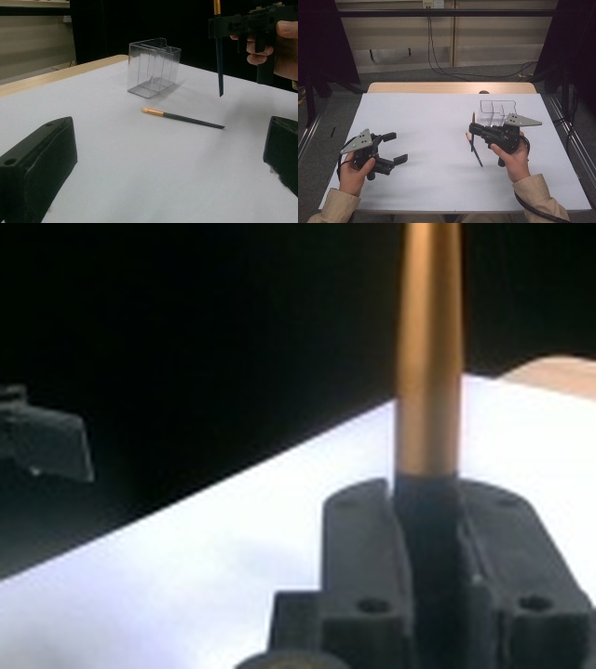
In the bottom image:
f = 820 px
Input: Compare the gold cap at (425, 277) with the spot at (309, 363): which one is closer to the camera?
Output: Should be the gold cap at (425, 277).
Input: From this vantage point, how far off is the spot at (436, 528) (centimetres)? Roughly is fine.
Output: I'd estimate 9 cm.
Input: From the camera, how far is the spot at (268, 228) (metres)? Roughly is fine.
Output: Depth: 1.45 m.
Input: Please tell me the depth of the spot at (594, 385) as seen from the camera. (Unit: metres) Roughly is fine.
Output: 0.60 m.
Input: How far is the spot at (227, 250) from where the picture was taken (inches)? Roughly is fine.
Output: Maybe 56 in.
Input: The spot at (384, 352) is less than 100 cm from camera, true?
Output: No.
